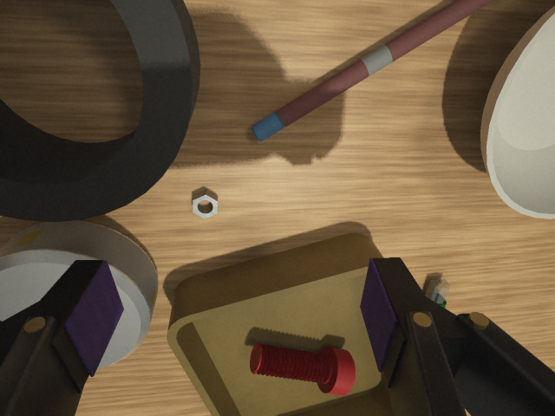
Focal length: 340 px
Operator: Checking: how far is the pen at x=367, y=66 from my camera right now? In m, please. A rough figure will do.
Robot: 0.15 m
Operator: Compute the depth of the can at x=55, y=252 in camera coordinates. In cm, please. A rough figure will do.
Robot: 15 cm
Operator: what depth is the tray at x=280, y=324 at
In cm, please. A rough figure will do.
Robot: 24 cm
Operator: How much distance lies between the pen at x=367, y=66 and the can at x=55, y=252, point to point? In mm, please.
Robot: 166 mm
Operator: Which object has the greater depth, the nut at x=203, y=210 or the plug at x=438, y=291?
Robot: the plug
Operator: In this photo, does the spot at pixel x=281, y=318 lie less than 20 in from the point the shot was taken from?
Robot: yes
